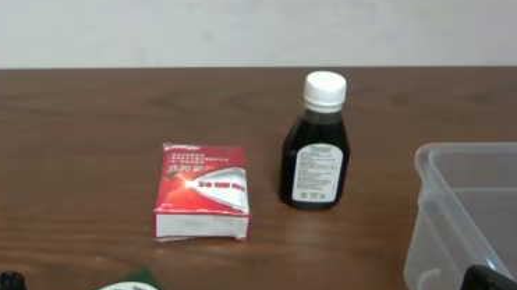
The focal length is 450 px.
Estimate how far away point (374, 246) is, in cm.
34.1
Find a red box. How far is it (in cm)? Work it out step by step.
Pixel: (204, 186)
Edge pixels: (159, 191), (247, 193)
Size in the image = sqrt((247 - 159)^2 + (193 - 191)^2) = 88 px
Physical size ≈ 6.6 cm
Depth = focal length * physical size / size in the image = 450 * 6.6 / 88 = 33.8 cm
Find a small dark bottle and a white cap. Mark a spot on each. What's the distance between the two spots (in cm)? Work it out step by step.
Small dark bottle: pixel (315, 145), depth ≈ 34.1 cm
White cap: pixel (323, 82), depth ≈ 32.7 cm
Offset across the image ≈ 4.6 cm
Depth offset = 34.1 - 32.7 = 1.4 cm
Distance = sqrt(offset across the image^2 + depth offset^2) = sqrt(4.6^2 + 1.4^2) = 4.8 cm
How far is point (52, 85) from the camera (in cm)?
55.1
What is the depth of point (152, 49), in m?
0.593
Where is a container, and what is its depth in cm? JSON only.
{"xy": [516, 198], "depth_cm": 28.8}
